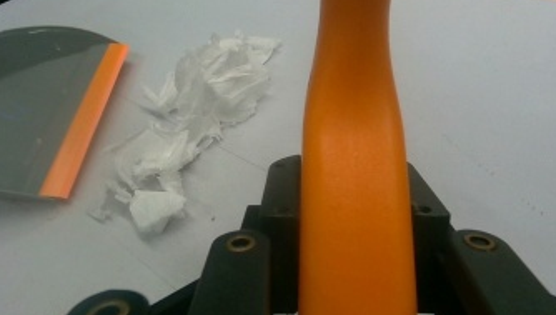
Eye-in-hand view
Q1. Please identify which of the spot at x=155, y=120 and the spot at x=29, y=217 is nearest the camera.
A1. The spot at x=29, y=217

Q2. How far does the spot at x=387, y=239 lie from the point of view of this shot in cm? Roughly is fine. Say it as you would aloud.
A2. Seven centimetres

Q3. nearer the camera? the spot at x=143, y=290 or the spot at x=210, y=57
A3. The spot at x=143, y=290

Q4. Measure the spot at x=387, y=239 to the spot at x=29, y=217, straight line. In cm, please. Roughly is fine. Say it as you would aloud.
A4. Twenty-seven centimetres

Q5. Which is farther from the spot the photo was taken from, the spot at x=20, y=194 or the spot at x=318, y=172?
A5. The spot at x=20, y=194

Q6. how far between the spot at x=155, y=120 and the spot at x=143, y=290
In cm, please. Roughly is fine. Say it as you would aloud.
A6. Fourteen centimetres

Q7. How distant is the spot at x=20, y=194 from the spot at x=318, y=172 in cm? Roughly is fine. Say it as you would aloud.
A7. Twenty-six centimetres

